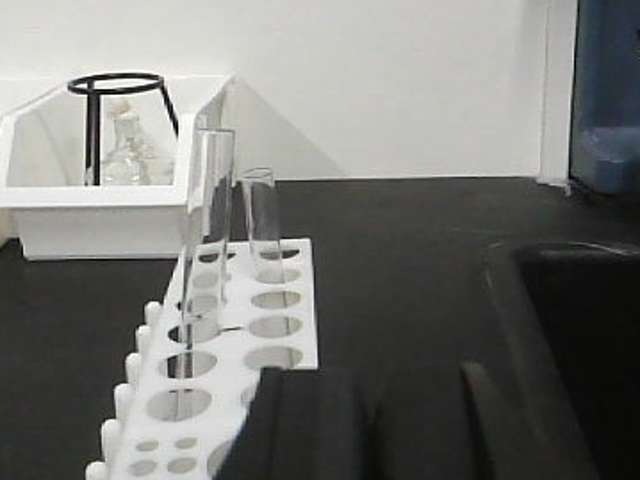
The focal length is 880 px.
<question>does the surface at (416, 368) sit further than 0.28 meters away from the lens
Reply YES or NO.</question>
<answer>YES.</answer>
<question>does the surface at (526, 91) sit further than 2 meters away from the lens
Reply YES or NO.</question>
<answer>NO.</answer>
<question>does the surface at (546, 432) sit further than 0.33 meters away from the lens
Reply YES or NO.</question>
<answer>YES.</answer>
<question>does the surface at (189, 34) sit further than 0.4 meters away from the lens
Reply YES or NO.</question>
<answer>YES.</answer>
